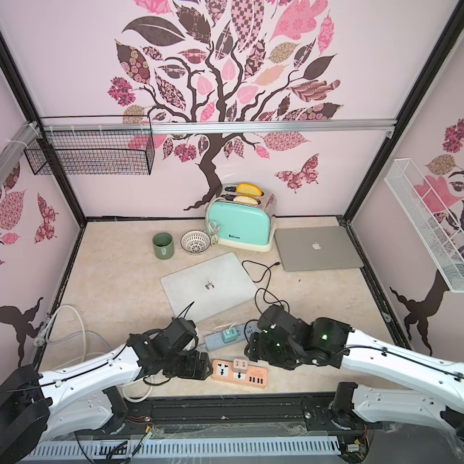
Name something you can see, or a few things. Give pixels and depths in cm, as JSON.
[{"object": "silver grey laptop", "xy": [299, 249], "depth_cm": 111.5}, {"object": "white toaster cord", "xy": [213, 230], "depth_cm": 104.5}, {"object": "green ceramic mug", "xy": [163, 243], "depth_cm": 107.7}, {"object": "white patterned small bowl", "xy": [195, 242], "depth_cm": 113.2}, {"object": "mint green toaster", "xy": [244, 220], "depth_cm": 102.2}, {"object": "yellow bread slice", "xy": [242, 188], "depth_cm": 107.2}]
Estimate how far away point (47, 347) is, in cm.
88.2
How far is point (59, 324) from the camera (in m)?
0.933
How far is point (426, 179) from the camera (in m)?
0.846
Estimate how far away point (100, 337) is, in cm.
90.0
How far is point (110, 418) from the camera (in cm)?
63.0
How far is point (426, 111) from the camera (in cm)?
85.8
